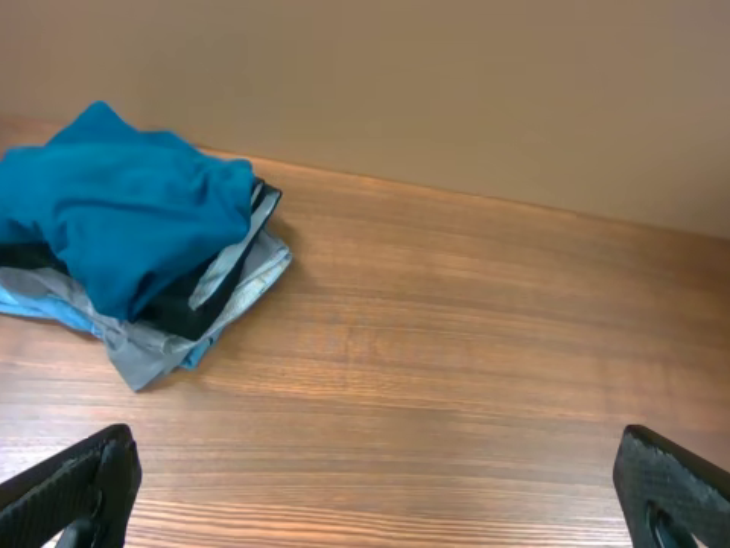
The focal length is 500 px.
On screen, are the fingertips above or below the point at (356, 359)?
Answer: Below
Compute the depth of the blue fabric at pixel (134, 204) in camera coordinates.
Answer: 45.1 cm
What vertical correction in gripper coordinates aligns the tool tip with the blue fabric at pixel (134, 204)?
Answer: Down: 6.8 cm
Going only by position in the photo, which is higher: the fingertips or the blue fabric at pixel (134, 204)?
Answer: The blue fabric at pixel (134, 204)
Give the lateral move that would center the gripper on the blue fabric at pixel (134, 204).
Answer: Left: 22.7 cm
